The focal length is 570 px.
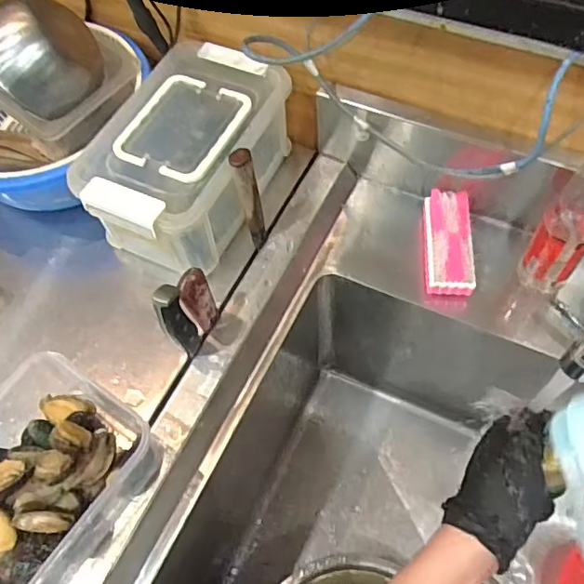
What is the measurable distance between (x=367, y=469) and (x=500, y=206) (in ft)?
1.42

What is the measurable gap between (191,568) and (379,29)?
2.111ft

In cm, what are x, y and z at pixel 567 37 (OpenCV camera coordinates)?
(23.0, -21.3, 47.4)

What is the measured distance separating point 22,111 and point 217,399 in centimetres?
41.5

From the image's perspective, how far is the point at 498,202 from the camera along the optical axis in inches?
27.62

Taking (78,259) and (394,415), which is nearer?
(78,259)

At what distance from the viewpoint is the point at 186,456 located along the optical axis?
57.6 centimetres

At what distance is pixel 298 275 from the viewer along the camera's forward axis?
2.218 feet

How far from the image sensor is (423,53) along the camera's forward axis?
0.59 meters

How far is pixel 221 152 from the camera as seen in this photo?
61.4 centimetres

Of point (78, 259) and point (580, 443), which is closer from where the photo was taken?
point (580, 443)

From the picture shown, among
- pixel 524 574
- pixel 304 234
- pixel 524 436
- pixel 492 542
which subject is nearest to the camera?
pixel 492 542

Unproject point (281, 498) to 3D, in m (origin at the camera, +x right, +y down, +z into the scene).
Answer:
(-0.016, 0.307, 0.840)

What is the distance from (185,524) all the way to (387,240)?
442 millimetres

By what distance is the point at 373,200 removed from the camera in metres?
0.79

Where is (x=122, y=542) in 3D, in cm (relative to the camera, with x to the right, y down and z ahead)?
(-16.1, 23.7, 53.6)

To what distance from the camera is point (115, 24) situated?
75.9 cm

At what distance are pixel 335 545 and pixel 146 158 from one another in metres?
0.59

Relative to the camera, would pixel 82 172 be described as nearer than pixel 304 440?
Yes

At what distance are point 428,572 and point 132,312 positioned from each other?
455mm

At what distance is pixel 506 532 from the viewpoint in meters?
0.37

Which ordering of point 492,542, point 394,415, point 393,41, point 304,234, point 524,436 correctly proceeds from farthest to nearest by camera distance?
point 394,415, point 304,234, point 393,41, point 524,436, point 492,542

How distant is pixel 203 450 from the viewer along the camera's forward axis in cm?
58.7
